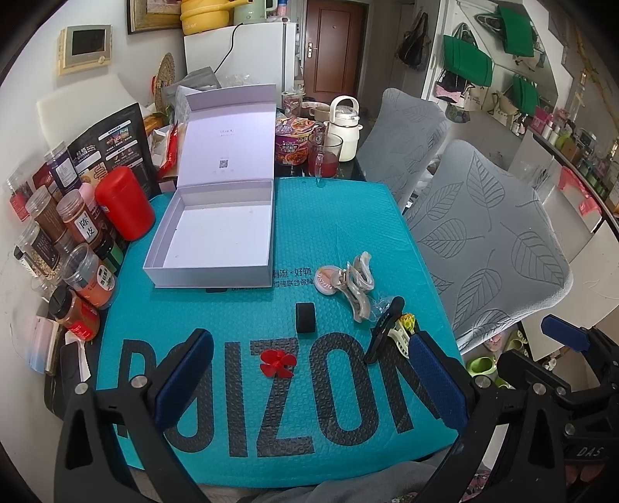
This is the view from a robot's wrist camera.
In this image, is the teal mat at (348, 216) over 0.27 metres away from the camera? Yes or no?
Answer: Yes.
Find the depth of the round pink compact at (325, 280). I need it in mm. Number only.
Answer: 391
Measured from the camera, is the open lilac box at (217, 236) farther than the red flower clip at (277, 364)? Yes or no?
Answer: Yes.
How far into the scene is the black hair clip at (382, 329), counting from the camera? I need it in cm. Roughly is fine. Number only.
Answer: 33
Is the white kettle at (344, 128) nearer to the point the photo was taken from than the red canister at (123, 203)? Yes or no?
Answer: No.
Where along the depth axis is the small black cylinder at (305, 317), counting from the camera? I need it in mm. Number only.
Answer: 321
